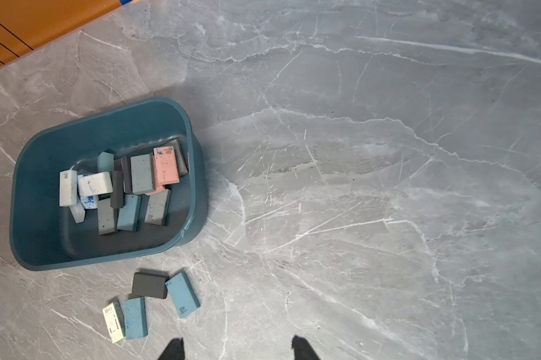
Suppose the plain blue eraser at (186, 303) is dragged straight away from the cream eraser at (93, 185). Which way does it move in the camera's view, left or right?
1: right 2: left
1: right

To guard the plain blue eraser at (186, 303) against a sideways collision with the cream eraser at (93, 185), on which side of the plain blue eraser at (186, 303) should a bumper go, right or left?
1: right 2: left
2: left

